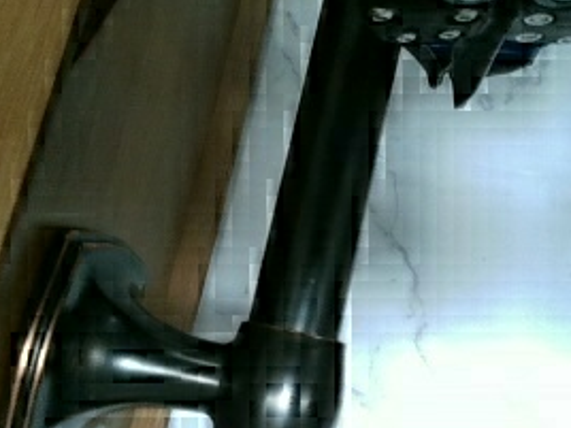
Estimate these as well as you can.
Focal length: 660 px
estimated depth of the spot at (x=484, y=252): 218 mm
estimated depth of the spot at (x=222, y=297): 222 mm
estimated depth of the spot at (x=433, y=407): 209 mm
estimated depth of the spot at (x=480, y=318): 213 mm
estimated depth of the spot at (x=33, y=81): 106 mm
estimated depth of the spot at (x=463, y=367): 211 mm
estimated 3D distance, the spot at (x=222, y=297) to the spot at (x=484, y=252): 89 mm
